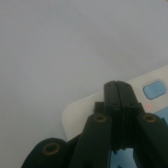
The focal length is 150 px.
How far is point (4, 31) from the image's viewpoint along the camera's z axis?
0.174 meters

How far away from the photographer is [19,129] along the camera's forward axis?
13.7 cm

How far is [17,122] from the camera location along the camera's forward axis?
0.139m

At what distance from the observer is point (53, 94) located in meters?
0.148

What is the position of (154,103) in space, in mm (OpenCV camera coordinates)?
(54, 15, 111)

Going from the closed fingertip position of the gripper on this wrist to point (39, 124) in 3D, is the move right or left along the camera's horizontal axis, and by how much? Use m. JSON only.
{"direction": "left", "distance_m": 0.061}

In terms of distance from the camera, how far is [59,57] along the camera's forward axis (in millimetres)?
162

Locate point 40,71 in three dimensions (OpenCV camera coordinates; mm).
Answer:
(-42, -12, 156)

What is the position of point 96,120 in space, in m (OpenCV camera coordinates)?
(0.006, 0.017, 0.071)

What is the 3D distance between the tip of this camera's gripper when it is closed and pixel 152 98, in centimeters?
3.1

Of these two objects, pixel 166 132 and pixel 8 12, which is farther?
pixel 8 12

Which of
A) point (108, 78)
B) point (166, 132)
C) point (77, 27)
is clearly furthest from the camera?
point (77, 27)

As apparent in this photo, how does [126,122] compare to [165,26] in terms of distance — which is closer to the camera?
[126,122]

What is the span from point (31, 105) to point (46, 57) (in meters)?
0.051

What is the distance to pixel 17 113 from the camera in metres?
0.142

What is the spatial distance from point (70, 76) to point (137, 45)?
0.274 ft

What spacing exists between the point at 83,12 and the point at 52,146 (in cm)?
16.6

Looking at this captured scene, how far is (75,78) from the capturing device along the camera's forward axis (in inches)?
6.05

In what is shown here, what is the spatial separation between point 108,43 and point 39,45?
0.074 m

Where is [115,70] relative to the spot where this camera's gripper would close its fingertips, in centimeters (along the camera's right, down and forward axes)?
(1.0, -2.1, 4.6)

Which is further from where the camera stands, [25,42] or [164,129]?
[25,42]

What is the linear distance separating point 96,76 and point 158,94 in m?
0.063

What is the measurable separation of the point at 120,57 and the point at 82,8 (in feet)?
0.260

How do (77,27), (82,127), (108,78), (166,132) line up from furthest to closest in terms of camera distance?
(77,27), (108,78), (82,127), (166,132)

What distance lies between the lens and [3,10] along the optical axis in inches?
7.26

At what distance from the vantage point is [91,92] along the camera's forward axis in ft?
0.487

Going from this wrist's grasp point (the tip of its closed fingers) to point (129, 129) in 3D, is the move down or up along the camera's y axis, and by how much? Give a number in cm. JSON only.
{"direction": "down", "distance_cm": 1.7}
